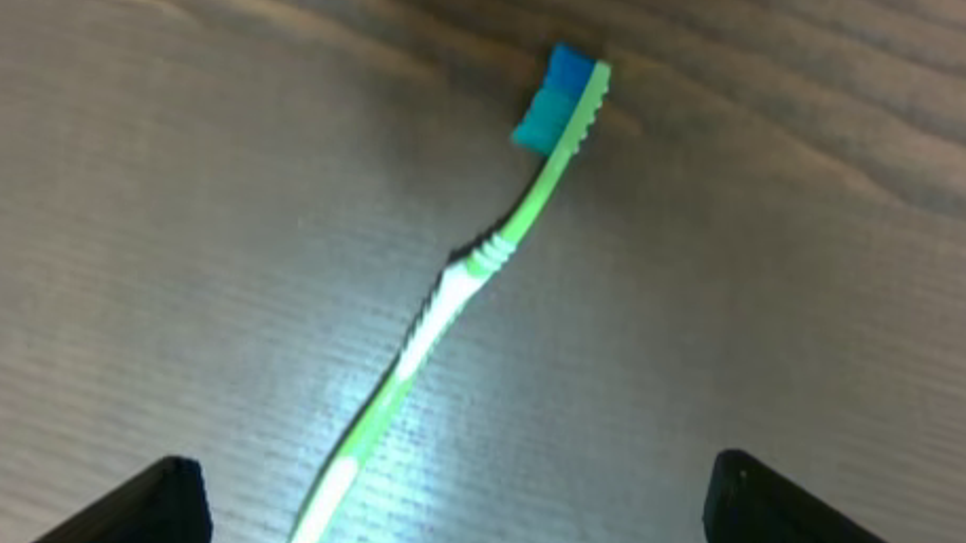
1. what's the side-to-side gap from the fingers to the toothbrush
Roughly is fine. Spell it out.
right four centimetres
2. Is it an upward or downward move in the gripper's image to point at the toothbrush?
up
3. How far must the end effector move forward until its tips are level with the toothbrush? Roughly is fine. Spell it out.
thirteen centimetres
